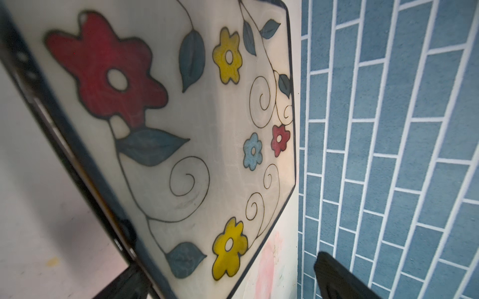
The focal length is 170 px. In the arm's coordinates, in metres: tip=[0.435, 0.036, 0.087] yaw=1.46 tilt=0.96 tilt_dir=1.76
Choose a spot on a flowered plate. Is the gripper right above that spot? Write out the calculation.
Flowered plate: pixel (162, 84)
Where the gripper would land: (176, 222)
Gap right in the image ≈ -0.001 m
Gap up in the image ≈ 0.091 m
Image right, in the arm's axes = (cos(yaw), sin(yaw)) = (cos(1.46), sin(1.46)) = (0.111, 0.994)
Image up, in the arm's axes = (-sin(yaw), cos(yaw)) = (-0.994, 0.111)
Move = gap right × image right + gap up × image up = -0.001 × (0.111, 0.994) + 0.091 × (-0.994, 0.111) = (-0.091, 0.009) m
Goal = tip + move = (0.435, 0.036) + (-0.091, 0.009) = (0.344, 0.045) m
Length of the move = √((-0.091)² + 0.009²) = 0.091 m
Lined up (within 0.02 m)? 0.091 ≥ 0.02, so no
